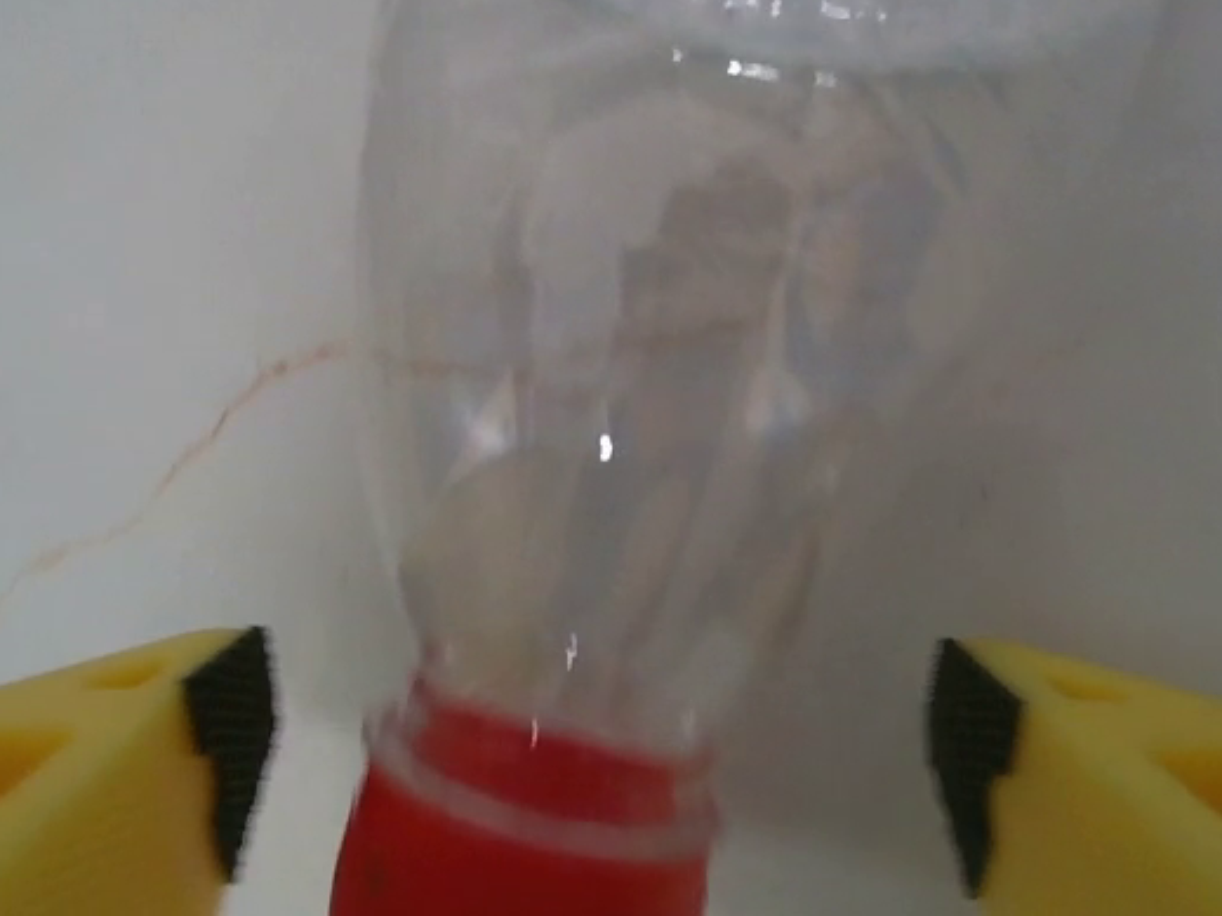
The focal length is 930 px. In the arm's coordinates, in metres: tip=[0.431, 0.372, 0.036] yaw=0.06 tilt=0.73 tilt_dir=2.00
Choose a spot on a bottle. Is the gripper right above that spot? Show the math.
Bottle: at (749, 69)
Spot straight below the gripper: (604, 681)
Offset right in the picture ≈ 0.014 m
Offset up in the picture ≈ 0.073 m
Picture right, in the arm's axes = (cos(yaw), sin(yaw)) = (cos(0.06), sin(0.06)) = (0.998, 0.060)
Picture up, in the arm's axes = (-sin(yaw), cos(yaw)) = (-0.060, 0.998)
Move = offset right * picture right + offset up * picture up = 0.014 * (0.998, 0.060) + 0.073 * (-0.060, 0.998) = (0.010, 0.074) m
New position = tip + move = (0.431, 0.372) + (0.010, 0.074) = (0.441, 0.446) m
Length of the move = sqrt(0.010^2 + 0.074^2) = 0.075 m
Lined up (within 0.02 m)? 0.075 >= 0.02, so no
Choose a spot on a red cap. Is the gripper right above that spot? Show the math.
Red cap: at (488, 815)
Spot straight below the gripper: (604, 681)
Offset right in the picture ≈ -0.001 m
Offset up in the picture ≈ -0.007 m
Picture right, in the arm's axes = (cos(yaw), sin(yaw)) = (cos(0.06), sin(0.06)) = (0.998, 0.060)
Picture up, in the arm's axes = (-sin(yaw), cos(yaw)) = (-0.060, 0.998)
Move = offset right * picture right + offset up * picture up = -0.001 * (0.998, 0.060) + (-0.007) * (-0.060, 0.998) = (-0.001, -0.007) m
New position = tip + move = (0.431, 0.372) + (-0.001, -0.007) = (0.430, 0.365) m
Length of the move = sqrt((-0.001)^2 + (-0.007)^2) = 0.007 m
Lined up (within 0.02 m)? 0.007 < 0.02, so yes
